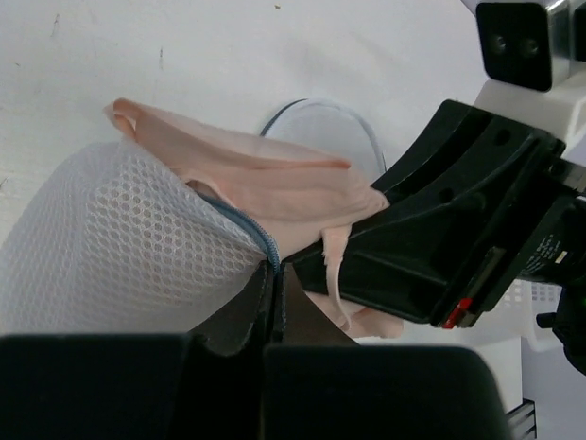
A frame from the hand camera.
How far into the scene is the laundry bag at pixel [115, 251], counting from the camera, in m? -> 0.151 meters
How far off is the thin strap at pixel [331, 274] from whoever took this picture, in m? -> 0.164 meters
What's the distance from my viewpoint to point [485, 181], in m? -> 0.151 meters
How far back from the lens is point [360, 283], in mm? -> 176 millimeters
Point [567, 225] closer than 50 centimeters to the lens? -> yep
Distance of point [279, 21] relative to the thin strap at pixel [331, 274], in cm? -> 27.7 centimeters
